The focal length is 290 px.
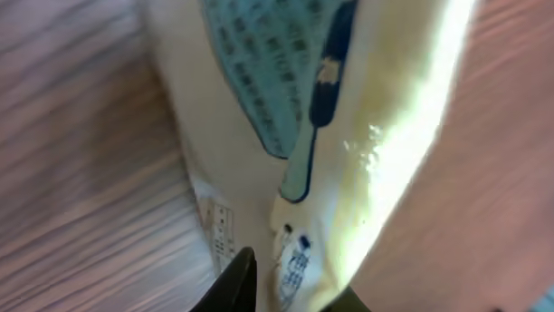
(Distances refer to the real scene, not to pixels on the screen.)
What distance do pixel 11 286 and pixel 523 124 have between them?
1.187 feet

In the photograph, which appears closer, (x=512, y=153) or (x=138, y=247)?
(x=138, y=247)

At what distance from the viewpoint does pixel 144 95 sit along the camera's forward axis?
13.6 centimetres

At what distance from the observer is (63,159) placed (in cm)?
13.2

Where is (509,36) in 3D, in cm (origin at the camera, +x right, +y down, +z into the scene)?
(16.6, -8.5, 20.7)

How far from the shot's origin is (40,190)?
0.132 metres

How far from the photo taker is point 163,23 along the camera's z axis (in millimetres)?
128

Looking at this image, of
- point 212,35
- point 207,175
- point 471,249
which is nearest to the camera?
point 212,35

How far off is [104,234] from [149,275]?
0.116 ft

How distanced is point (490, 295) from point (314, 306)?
1.149 ft

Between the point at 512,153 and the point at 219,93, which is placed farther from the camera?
the point at 512,153

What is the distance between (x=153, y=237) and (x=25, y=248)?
5.5cm

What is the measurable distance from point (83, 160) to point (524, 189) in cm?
35.3

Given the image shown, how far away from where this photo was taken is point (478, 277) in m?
0.293

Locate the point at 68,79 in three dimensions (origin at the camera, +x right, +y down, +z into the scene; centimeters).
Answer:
(-8.8, -3.2, 12.3)

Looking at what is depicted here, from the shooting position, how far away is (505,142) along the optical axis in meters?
0.243

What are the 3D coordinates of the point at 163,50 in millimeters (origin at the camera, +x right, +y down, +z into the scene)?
(-51, -47, 132)

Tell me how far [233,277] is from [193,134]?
9.0 cm

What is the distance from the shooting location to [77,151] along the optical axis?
0.133m

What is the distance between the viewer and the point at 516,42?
0.695ft

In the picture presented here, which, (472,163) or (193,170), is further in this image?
(472,163)

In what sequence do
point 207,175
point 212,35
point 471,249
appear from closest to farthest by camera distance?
point 212,35 → point 207,175 → point 471,249

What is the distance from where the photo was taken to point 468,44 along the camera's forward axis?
19.6cm
